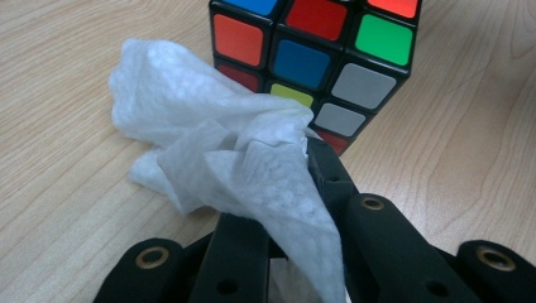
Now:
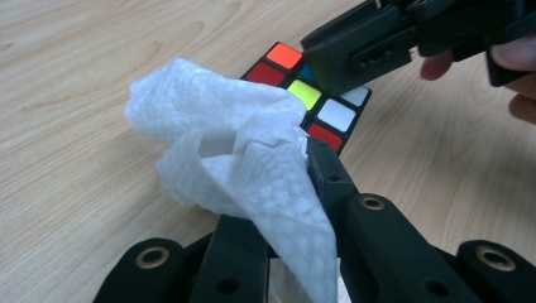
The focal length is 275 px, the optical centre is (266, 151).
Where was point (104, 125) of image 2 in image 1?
[90, 17]
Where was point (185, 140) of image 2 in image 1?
moved
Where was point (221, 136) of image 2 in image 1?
moved
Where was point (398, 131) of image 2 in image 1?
[446, 28]
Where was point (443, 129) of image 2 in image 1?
[501, 25]
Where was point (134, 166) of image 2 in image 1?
hidden
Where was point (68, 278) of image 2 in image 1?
[59, 180]
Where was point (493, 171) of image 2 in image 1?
out of view
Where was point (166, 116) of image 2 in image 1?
moved
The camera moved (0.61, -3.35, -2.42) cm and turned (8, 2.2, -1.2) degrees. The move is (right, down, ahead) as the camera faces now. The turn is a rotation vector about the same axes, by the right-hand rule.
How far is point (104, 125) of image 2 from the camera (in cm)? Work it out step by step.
Match in image 1: (90, 17)
Lens distortion: small
Without the rotation = (90, 17) rotated by (-8, -2.2, 1.2) degrees = (88, 56)
Parallax in y = 56 - 125 = -69 px
Pixels from centre = 56 - 151 = -95 px
Depth = (focal length * move down - pixels from centre * move ahead) / parallax = (275 * (-3.35) - (-95) * (-2.42)) / (-69) = (-921.25 - 229.9) / (-69) = -1151.15 / (-69) = 16.7 cm
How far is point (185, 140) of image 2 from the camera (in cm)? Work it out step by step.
Match in image 1: it moved, so can't triangulate
Depth ~ 8.4 cm
